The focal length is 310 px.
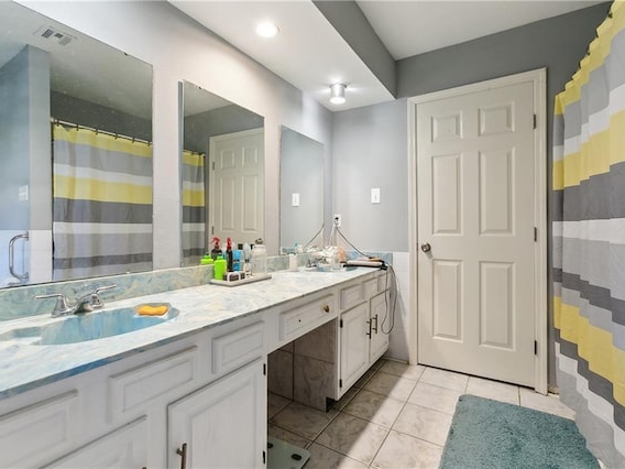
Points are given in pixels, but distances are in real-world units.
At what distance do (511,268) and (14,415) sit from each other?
100 inches

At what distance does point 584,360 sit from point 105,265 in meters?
2.20

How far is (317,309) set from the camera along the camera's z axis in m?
1.58

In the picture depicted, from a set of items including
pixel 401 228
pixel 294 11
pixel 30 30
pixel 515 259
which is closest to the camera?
pixel 30 30

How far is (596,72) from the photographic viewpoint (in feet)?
4.61

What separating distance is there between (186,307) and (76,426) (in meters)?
0.50

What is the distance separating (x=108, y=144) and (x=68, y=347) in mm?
878

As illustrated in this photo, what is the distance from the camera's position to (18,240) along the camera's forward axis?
3.52 ft

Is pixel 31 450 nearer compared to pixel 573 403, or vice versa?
pixel 31 450

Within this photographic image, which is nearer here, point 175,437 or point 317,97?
point 175,437

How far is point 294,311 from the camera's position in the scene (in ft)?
4.61

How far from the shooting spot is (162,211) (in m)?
1.48

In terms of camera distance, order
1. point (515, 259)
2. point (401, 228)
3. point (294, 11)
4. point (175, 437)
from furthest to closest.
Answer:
1. point (401, 228)
2. point (515, 259)
3. point (294, 11)
4. point (175, 437)

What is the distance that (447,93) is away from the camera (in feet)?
7.80

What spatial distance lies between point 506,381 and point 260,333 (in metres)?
2.00

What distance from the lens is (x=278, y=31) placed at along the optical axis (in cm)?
170

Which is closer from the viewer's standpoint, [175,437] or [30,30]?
[175,437]

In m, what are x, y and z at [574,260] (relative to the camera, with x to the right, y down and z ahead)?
(1.40, 0.14, 1.64)

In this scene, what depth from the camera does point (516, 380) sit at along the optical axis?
2.18 m

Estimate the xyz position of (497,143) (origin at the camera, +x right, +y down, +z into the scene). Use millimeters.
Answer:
(1332, -651, 2211)

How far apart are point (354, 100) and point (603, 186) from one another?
1825 mm

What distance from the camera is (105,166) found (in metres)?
1.30

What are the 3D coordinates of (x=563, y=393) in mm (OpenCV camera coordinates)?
(1467, 927, 1789)
